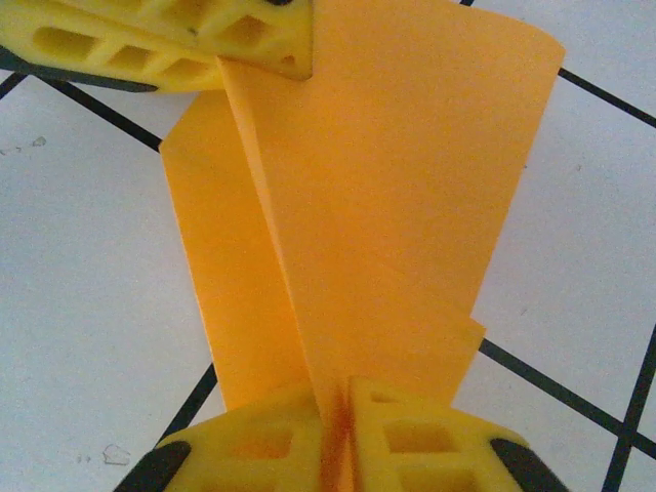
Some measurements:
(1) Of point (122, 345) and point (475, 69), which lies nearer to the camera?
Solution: That's point (122, 345).
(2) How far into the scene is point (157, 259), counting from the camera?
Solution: The camera is 10.8 cm from point (157, 259).
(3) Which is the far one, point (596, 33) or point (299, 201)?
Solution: Looks like point (596, 33).
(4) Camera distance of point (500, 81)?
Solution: Looks like 13.1 cm.
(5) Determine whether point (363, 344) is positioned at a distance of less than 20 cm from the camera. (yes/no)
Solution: Yes.
